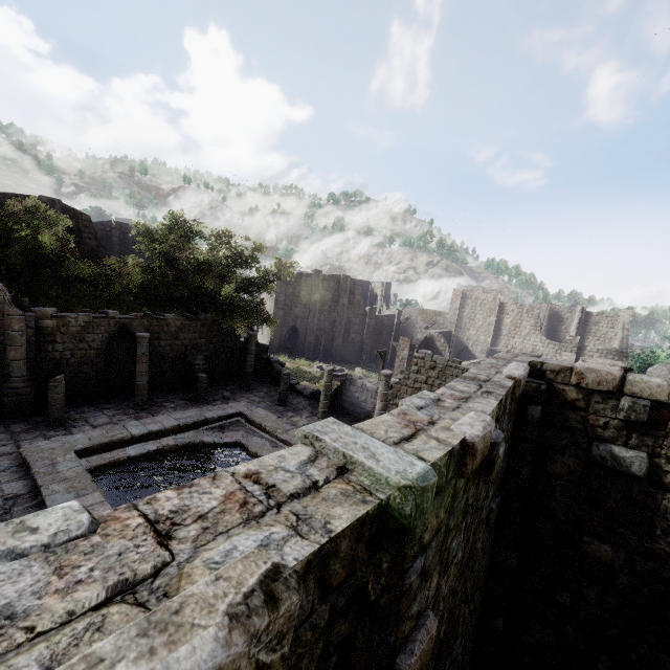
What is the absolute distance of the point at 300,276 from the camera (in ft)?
148

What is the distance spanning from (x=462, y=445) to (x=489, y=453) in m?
1.08

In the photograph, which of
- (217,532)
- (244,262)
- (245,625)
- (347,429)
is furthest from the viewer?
(244,262)

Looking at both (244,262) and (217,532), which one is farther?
(244,262)

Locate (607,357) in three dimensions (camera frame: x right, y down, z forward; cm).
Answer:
(3106, 256, 3816)

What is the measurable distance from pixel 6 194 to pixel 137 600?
113 feet

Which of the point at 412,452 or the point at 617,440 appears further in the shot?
the point at 617,440

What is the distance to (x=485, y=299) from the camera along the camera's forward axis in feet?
150

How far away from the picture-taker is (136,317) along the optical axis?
19031mm

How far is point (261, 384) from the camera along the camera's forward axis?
965 inches

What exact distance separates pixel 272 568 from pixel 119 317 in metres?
20.9

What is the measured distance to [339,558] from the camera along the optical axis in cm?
136

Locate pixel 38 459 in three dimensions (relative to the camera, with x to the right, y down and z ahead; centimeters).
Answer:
(-1058, 442, 1195)

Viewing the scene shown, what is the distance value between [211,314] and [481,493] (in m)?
21.9

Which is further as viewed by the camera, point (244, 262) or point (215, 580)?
point (244, 262)

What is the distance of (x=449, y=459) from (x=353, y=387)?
1834 centimetres

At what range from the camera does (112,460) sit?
1334 cm

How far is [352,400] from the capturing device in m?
20.7

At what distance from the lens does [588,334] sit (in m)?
46.6

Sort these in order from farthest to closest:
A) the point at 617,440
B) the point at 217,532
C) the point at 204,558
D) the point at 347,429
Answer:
1. the point at 617,440
2. the point at 347,429
3. the point at 217,532
4. the point at 204,558

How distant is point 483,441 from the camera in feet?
9.22

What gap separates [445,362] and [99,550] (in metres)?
17.3

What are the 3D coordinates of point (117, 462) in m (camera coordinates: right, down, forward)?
(-8.58, 5.02, 13.23)
